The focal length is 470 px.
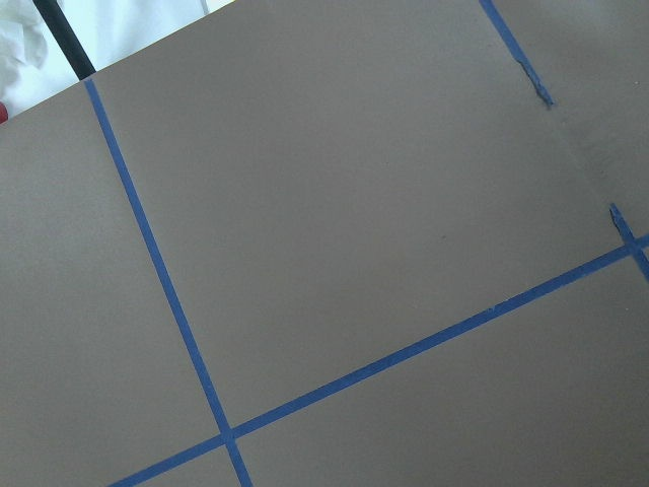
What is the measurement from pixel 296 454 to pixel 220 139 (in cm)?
31.2

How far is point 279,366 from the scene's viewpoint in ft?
1.444

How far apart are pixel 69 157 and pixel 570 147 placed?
50.2 centimetres

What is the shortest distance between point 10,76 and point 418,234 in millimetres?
583

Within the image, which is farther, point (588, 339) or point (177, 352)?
point (177, 352)

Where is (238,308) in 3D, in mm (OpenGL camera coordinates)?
(-83, -60, -453)

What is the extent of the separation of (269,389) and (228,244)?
0.472 feet

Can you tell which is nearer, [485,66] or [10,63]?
[485,66]

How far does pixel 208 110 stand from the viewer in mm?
487

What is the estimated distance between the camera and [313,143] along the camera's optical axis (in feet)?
1.532

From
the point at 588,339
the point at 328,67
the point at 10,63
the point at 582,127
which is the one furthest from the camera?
the point at 10,63

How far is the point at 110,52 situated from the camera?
620 mm

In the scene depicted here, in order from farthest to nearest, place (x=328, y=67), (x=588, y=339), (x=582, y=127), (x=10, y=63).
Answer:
(x=10, y=63), (x=328, y=67), (x=582, y=127), (x=588, y=339)

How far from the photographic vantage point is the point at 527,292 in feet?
1.380

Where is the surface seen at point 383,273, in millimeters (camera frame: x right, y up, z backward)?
(55, -25, -440)

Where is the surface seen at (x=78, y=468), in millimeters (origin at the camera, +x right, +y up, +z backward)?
(-237, -213, -451)

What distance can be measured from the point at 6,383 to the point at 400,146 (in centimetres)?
45.8

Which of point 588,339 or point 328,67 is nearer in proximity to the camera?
point 588,339

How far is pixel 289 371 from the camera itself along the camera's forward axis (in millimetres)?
438

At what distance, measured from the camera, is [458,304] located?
0.427 m

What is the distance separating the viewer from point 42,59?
0.626 metres

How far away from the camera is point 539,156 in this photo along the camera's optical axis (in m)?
0.436

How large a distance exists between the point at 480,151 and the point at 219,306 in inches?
11.37
